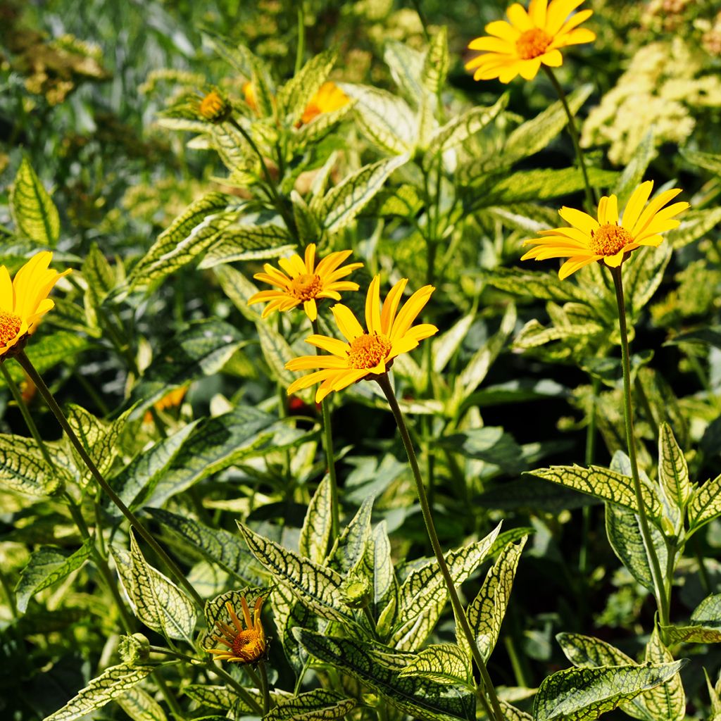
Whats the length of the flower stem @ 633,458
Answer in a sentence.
I'd put the flower stem @ 633,458 at 13.8 centimeters.
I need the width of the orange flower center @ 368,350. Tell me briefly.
Somewhere near 1.7 centimeters.
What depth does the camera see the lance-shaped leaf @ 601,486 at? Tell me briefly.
Looks like 51.5 centimeters.
